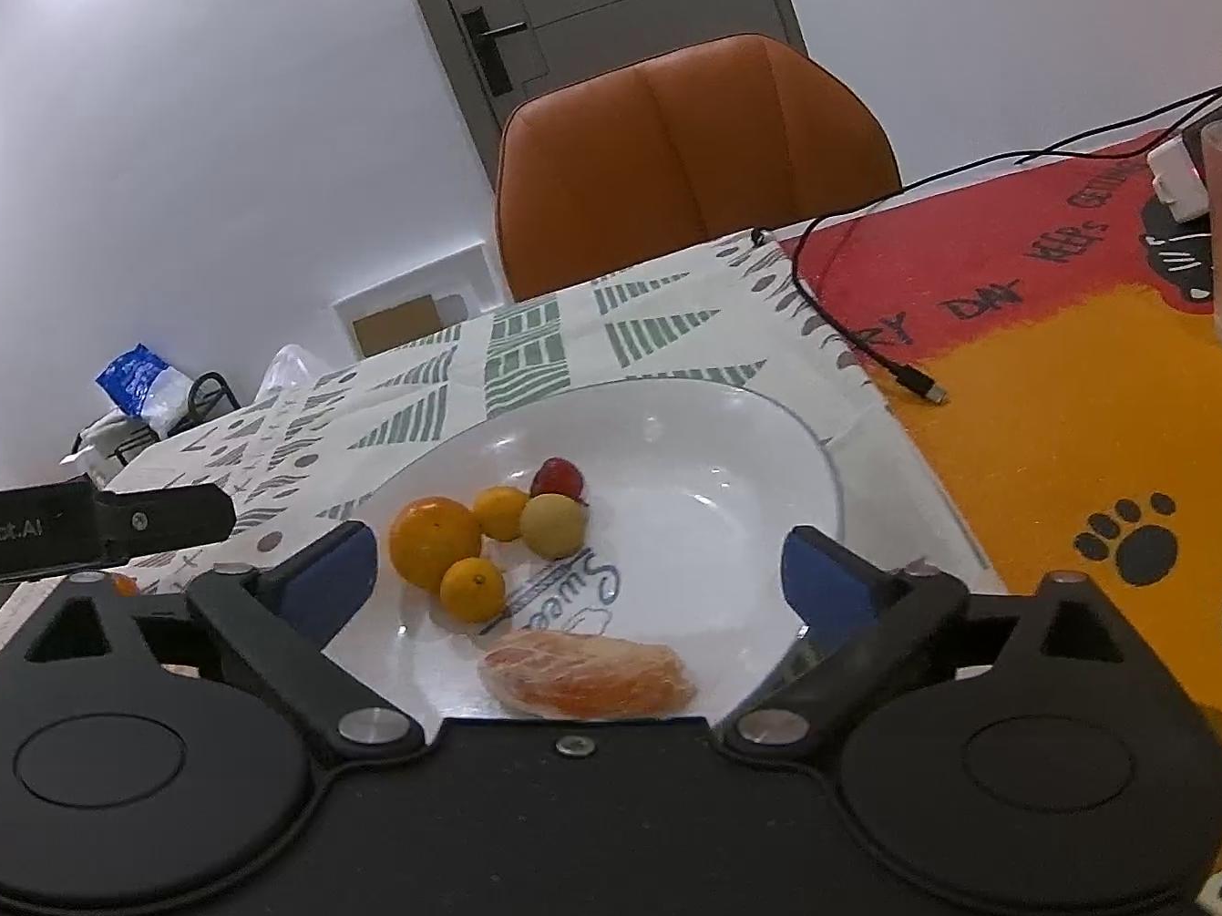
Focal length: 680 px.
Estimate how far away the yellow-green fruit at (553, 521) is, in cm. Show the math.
Actual size ~ 2.6 cm
Edges: (553, 494), (553, 560)
Apparent size = 560 - 494 = 66 px
Distance from the camera = focal length * actual size / apparent size = 680 * 2.6 / 66 = 26.8 cm
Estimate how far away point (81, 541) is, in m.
0.14
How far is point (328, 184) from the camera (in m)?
1.66
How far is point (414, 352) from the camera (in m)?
0.56
